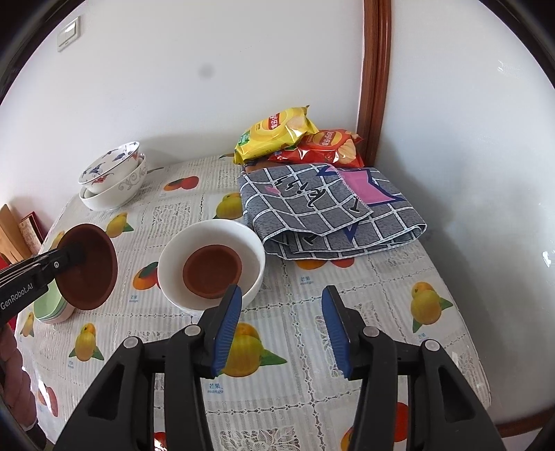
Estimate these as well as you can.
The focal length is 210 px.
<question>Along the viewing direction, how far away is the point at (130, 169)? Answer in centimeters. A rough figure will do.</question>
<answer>36 centimeters</answer>
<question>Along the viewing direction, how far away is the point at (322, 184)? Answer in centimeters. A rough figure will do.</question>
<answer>34 centimeters</answer>
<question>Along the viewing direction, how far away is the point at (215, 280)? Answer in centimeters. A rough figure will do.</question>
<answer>23 centimeters</answer>
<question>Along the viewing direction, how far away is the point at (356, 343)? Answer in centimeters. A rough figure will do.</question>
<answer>7 centimeters</answer>
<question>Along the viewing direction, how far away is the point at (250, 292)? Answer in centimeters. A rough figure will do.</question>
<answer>20 centimeters</answer>
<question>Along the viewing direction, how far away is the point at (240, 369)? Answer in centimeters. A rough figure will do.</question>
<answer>19 centimeters</answer>
